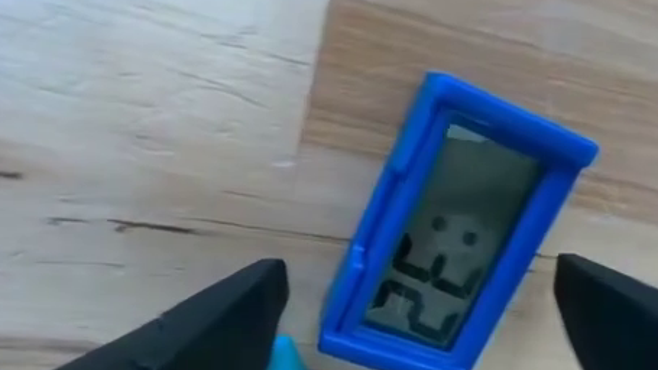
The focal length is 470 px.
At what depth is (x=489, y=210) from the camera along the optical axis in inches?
3.76

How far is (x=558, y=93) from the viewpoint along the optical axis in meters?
0.101

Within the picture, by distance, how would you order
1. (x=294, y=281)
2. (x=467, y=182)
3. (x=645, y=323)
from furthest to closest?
(x=294, y=281)
(x=467, y=182)
(x=645, y=323)

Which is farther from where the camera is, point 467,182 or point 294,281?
point 294,281

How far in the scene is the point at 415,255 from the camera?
0.099m

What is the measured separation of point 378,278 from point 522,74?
0.181ft

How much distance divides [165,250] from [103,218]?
15mm

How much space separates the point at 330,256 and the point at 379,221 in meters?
0.019

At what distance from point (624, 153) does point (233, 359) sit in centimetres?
9.8

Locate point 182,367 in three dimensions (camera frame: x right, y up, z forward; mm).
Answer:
(-20, -25, 66)

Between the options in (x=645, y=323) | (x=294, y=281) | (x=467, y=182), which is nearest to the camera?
(x=645, y=323)

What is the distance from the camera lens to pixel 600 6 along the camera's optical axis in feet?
0.315

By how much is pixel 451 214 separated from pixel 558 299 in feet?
0.105

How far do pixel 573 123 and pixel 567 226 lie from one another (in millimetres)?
26

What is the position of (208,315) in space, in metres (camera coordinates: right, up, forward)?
(-0.019, -0.021, 0.077)

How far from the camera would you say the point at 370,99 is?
102 millimetres

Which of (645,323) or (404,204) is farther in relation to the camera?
(404,204)

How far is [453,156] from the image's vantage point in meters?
0.093

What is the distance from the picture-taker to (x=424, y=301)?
101 mm

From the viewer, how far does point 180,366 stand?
65mm

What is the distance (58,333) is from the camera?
4.63 inches

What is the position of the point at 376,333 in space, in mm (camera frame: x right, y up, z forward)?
(11, -33, 103)
